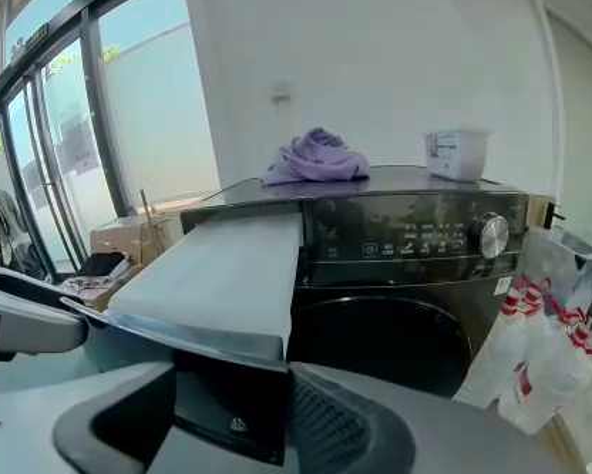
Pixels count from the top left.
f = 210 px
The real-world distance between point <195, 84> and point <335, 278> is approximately 1.418 m.
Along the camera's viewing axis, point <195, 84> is 1.087 m out.
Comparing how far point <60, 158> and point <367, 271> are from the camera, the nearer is point <367, 271>.
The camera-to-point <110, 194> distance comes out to 1.249 m.
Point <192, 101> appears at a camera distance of 1.121 m.
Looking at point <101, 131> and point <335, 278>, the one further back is point <101, 131>.
